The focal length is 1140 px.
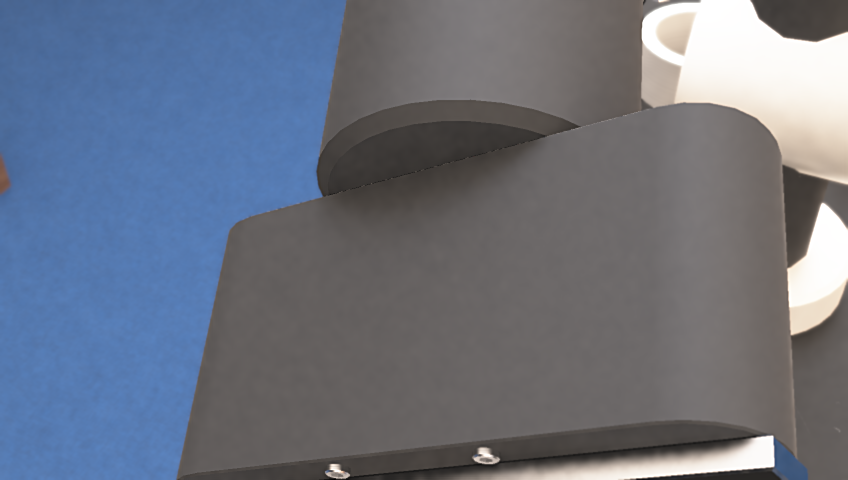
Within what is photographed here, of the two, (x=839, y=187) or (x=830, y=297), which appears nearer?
(x=830, y=297)

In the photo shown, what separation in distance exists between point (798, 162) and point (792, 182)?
0.025 metres

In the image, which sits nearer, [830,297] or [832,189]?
[830,297]

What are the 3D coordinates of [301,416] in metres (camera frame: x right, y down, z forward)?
(-0.025, 0.035, 0.230)

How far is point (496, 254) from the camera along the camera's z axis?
0.220 meters

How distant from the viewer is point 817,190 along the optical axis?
27.31 inches

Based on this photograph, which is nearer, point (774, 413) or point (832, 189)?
point (774, 413)

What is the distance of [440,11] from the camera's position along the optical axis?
23.7cm

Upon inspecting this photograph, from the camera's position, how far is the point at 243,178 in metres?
2.314

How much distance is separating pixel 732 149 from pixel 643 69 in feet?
2.395

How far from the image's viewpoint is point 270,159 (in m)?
2.360

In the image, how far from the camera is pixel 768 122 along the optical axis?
0.641 meters

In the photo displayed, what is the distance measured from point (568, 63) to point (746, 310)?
0.067 meters

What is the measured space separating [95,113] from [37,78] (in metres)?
0.209

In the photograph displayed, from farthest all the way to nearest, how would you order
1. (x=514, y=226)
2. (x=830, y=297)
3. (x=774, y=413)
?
(x=830, y=297), (x=514, y=226), (x=774, y=413)

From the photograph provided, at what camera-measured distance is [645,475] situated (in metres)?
0.192

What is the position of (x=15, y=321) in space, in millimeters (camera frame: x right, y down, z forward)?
(-720, 144, 2017)

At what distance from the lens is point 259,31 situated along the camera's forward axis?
2.728 m

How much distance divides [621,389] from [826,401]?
1.809 feet

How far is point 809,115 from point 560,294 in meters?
0.470

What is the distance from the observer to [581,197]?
0.704ft

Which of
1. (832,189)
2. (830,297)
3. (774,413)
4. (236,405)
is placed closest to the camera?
(774,413)

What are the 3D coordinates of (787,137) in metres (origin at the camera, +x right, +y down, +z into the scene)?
(0.204, -0.058, 0.643)
